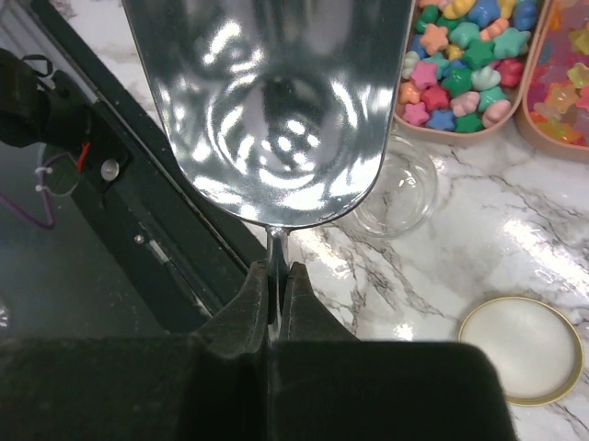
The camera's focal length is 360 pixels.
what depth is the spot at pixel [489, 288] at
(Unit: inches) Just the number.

11.9

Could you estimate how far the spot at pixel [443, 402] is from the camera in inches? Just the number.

1.2

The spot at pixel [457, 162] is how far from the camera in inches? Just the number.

12.4

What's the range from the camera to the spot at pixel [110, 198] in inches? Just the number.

18.4

